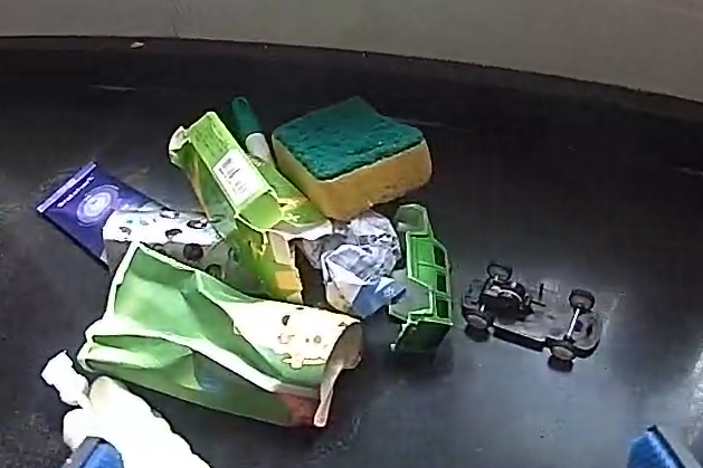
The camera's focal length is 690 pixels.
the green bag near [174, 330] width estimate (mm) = 58
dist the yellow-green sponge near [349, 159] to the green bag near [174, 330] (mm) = 125
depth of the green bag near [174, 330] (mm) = 325
